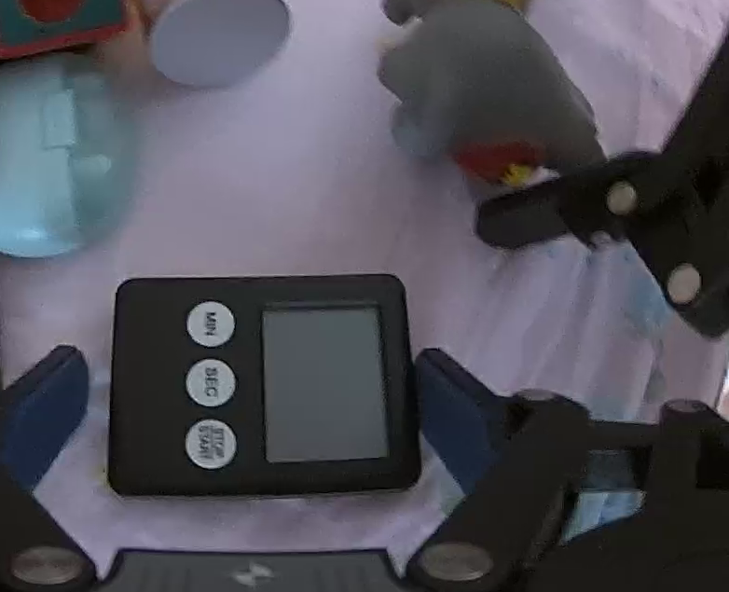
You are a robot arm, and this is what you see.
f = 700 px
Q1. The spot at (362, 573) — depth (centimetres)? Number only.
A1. 6.4

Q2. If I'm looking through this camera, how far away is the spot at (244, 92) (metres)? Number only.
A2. 0.191

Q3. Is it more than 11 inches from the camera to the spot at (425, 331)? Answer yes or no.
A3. No

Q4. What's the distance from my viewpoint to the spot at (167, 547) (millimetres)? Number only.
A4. 146

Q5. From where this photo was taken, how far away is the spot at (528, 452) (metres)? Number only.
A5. 0.088

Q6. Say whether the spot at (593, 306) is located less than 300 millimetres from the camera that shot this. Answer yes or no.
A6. Yes

